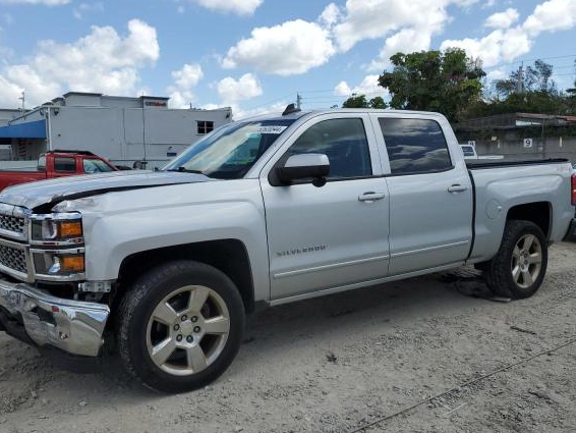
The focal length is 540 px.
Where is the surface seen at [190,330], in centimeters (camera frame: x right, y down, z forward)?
(-63, 74, 348)

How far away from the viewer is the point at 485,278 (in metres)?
5.61

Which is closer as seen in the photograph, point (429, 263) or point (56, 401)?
point (56, 401)

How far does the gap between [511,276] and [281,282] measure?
2801 millimetres

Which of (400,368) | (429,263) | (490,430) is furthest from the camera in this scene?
(429,263)

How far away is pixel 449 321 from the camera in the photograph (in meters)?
4.99

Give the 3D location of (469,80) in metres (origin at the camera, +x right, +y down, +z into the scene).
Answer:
(13.67, -10.19, 41.00)

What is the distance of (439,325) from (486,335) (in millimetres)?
433

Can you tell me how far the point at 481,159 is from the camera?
19.9 feet

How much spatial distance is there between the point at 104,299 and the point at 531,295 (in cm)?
443

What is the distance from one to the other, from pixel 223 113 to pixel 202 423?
92.9ft

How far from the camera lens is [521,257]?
5.63 metres

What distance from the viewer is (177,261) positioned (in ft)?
11.4

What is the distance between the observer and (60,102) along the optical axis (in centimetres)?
3480

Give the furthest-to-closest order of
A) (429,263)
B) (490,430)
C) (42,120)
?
(42,120), (429,263), (490,430)

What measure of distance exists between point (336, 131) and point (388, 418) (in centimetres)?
221

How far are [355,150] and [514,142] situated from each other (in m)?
31.0

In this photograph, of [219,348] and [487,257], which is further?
[487,257]

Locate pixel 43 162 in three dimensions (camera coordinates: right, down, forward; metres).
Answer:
(-6.40, -1.41, 14.07)

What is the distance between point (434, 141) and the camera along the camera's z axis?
5079 mm

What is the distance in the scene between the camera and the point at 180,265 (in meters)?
3.44

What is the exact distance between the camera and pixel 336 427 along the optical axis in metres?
3.11

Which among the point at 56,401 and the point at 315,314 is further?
the point at 315,314
